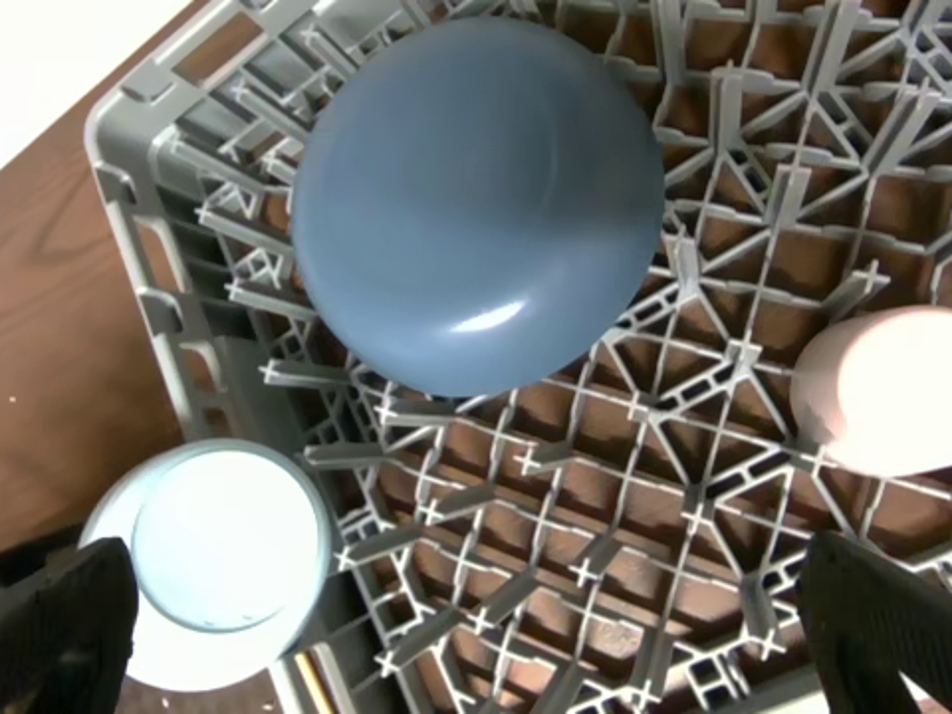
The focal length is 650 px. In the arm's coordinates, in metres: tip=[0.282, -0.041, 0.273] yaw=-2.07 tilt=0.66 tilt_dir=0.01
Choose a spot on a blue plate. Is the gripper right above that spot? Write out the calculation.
Blue plate: pixel (478, 199)
Where the gripper would land: (652, 483)
Offset right in the image: about -0.062 m
Offset up in the image: about 0.130 m
Image right, in the arm's axes = (cos(yaw), sin(yaw)) = (cos(-2.07), sin(-2.07)) = (-0.479, -0.878)
Image up, in the arm's axes = (-sin(yaw), cos(yaw)) = (0.878, -0.479)
Move = offset right * image right + offset up * image up = -0.062 * (-0.479, -0.878) + 0.130 * (0.878, -0.479) = (0.144, -0.008) m
Goal = tip + move = (0.282, -0.041) + (0.144, -0.008) = (0.426, -0.049) m
Distance to move = sqrt(0.144^2 + (-0.008)^2) = 0.144 m
Lined up (within 0.02 m)? 0.144 >= 0.02, so no
